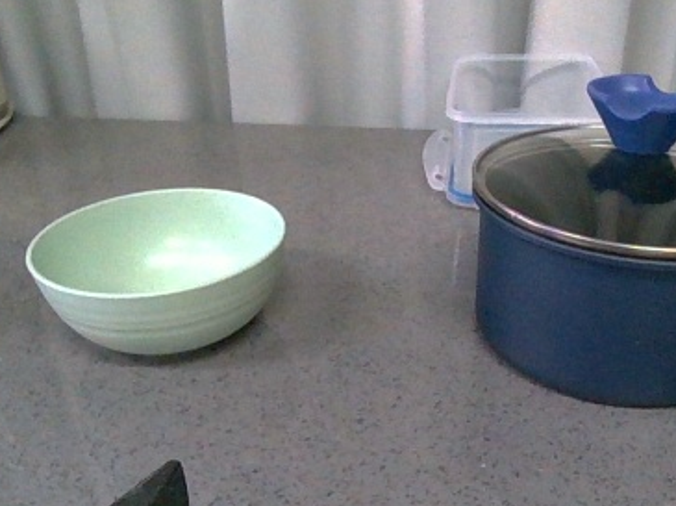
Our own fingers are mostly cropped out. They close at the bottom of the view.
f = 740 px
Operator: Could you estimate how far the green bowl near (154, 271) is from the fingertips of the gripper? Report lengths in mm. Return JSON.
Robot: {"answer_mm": 396}
